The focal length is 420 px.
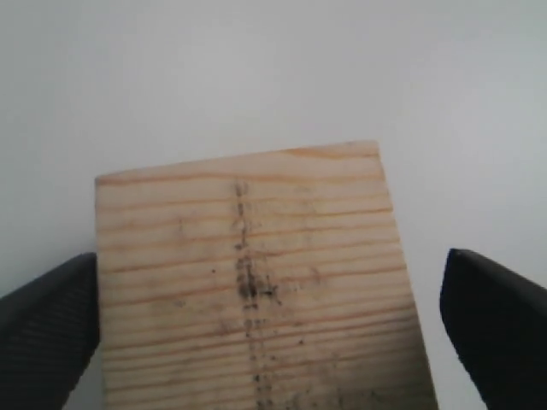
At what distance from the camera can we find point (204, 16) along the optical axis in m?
0.221

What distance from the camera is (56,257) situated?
18.6 centimetres

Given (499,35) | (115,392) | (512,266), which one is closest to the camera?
(115,392)

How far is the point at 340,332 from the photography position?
0.109 m

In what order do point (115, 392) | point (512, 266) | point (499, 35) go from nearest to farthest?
point (115, 392)
point (512, 266)
point (499, 35)

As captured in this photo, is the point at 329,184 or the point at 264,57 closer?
the point at 329,184

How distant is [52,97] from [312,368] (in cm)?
17.6

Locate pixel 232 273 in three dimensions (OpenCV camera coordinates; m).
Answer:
(-0.011, 0.023, 0.111)

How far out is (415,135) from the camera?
211 millimetres

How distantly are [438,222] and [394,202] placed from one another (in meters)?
0.022

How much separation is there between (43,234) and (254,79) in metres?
0.123

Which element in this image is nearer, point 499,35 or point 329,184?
point 329,184

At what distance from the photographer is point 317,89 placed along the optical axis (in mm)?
215

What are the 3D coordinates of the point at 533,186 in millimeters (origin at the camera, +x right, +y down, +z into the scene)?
(128, 0, 207)

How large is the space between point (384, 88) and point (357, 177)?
113 mm

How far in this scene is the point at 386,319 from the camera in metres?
0.111

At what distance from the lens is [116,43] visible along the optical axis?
0.703ft

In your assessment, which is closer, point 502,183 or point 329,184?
point 329,184

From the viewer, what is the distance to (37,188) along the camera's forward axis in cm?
19.4

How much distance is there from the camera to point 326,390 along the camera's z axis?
0.347 ft

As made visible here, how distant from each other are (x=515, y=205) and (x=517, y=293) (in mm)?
142

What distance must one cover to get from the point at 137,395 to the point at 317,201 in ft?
0.218

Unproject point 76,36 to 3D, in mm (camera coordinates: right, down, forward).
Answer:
(-98, -75, 214)
